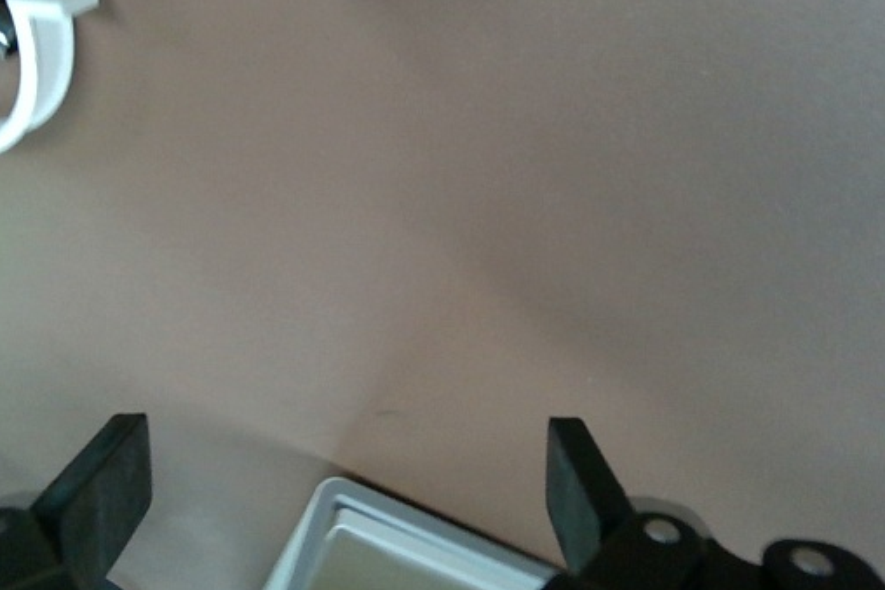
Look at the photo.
Q: Side of the white curved bracket with respect to the end effector: left or right? Reply in plain English.
A: The answer is left.
Q: Along the approach direction, how far is the white curved bracket past the fingertips? Answer in centimeters. Roughly is fine. Reply in plain English.
A: 11 centimeters ahead.
